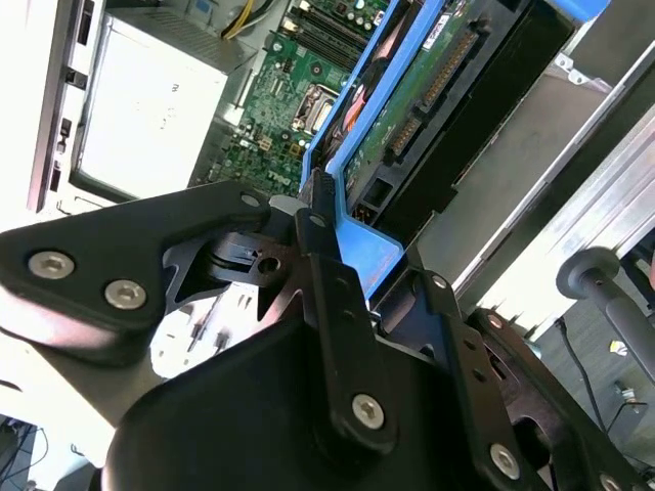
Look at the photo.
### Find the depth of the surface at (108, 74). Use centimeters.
around 26.5 centimeters

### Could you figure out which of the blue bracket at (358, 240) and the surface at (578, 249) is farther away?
the surface at (578, 249)

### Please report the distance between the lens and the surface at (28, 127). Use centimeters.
around 27.1 centimeters

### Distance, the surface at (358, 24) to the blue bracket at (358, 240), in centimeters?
around 30.6 centimeters

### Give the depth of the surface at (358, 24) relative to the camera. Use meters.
around 0.368 meters

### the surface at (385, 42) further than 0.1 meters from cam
yes

